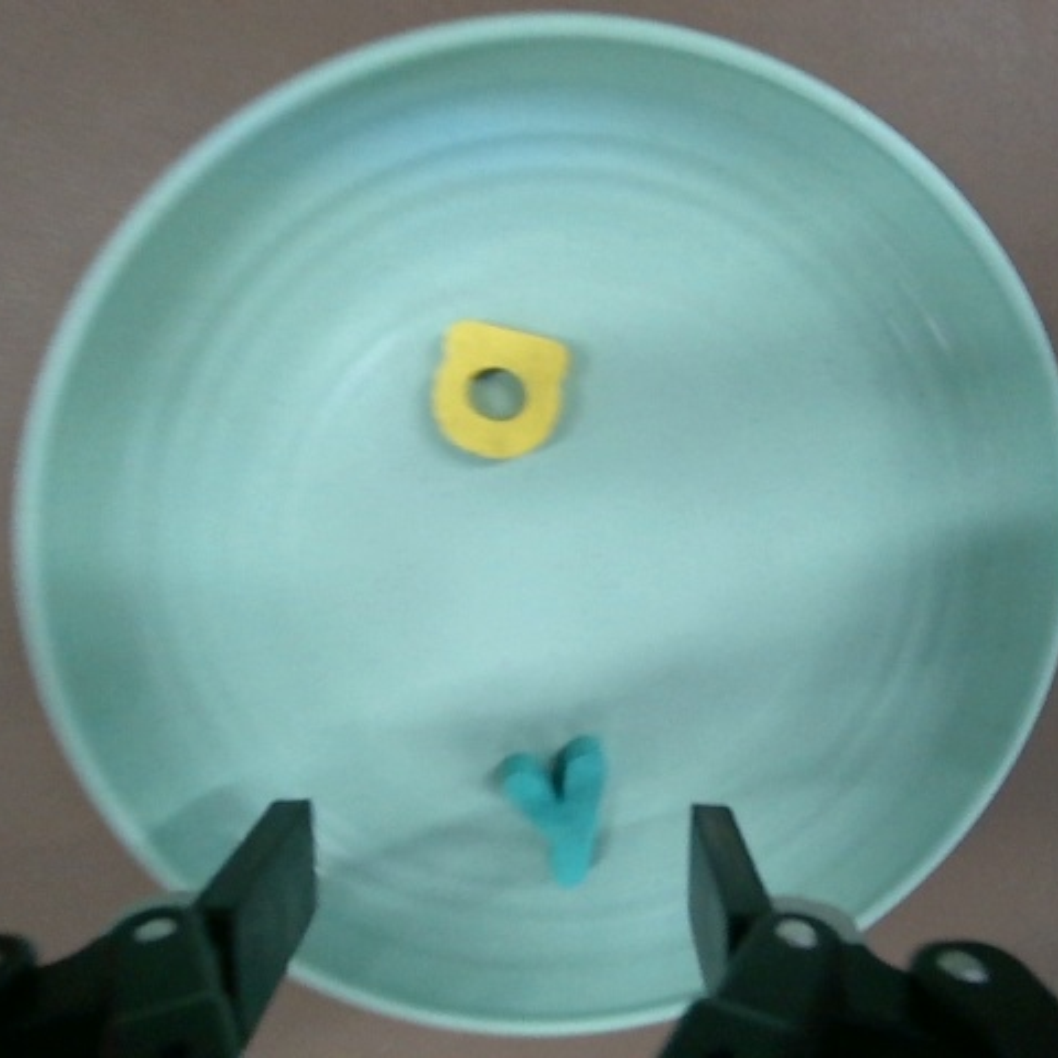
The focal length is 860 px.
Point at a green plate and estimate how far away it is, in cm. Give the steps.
Location: (845, 395)
Endpoints: (62, 744), (1027, 293)
Apparent size = √((1027 - 62)² + (744 - 293)²) = 1065 px
Physical size ≈ 19.5 cm
Distance from the camera = focal length · physical size / apparent size = 860 · 19.5 / 1065 = 15.7 cm
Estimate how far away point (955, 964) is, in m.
0.102
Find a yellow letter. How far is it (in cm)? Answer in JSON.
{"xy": [497, 395], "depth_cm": 17.2}
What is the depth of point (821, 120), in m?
0.146
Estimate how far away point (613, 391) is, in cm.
17.3
